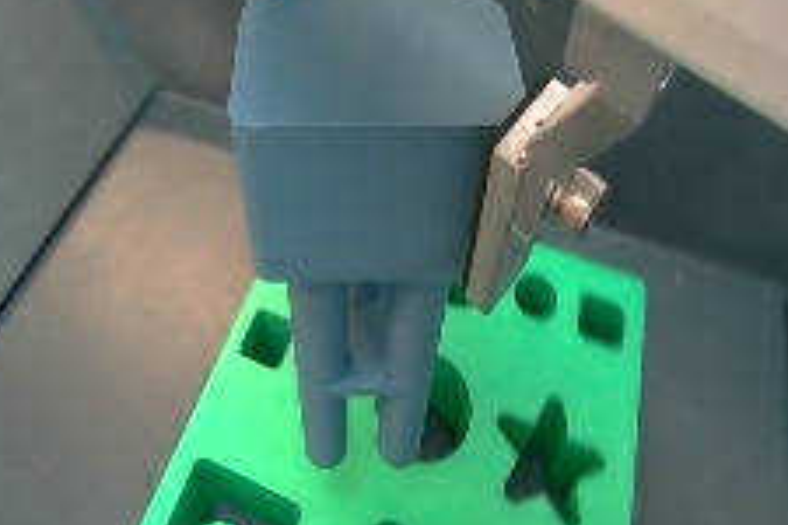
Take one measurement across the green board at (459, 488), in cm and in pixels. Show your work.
Physical size ≈ 24.0 cm
Endpoints: (168, 470), (633, 499)
Apparent size = √((633 − 168)² + (499 − 470)²) = 466 px
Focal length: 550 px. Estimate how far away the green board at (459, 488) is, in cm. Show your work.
Distance from the camera = focal length × physical size / apparent size = 550 × 24.0 / 466 = 28.3 cm
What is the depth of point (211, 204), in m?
0.444
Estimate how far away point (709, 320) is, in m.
0.383
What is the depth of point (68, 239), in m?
0.429
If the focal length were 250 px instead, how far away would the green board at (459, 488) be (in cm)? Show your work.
Distance from the camera = focal length × physical size / apparent size = 250 × 24.0 / 466 = 12.9 cm
